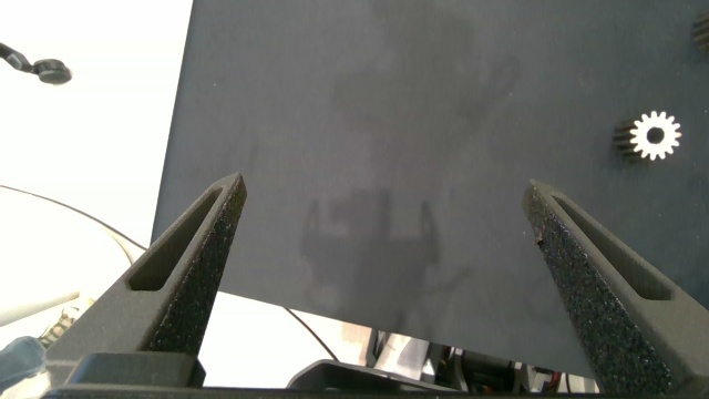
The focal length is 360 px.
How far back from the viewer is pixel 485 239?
1.150ft

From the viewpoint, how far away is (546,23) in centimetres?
33.7

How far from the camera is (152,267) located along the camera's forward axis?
0.273 feet

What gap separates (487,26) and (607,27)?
4.34 inches

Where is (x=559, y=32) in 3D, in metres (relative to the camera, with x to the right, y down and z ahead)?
(0.194, -0.157, 0.336)

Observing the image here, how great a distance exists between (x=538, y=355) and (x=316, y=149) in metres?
0.300

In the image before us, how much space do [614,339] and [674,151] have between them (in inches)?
14.19

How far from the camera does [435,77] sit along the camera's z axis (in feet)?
1.133

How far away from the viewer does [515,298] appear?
0.352m

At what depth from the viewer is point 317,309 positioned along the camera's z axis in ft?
1.191

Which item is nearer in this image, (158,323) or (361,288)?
(158,323)

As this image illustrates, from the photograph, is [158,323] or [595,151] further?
[595,151]

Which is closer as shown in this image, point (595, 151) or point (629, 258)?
point (629, 258)

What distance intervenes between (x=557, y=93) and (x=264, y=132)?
0.285 m

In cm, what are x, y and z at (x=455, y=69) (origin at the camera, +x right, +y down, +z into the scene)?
(9.7, -12.5, 34.4)

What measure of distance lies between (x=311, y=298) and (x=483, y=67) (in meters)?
0.282

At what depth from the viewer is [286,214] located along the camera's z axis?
0.360m

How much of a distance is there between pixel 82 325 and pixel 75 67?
1.247 meters

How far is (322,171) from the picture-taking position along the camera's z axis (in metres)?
0.356

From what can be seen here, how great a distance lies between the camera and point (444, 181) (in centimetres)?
35.0

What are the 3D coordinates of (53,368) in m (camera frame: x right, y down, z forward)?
(-0.051, 0.029, 0.061)
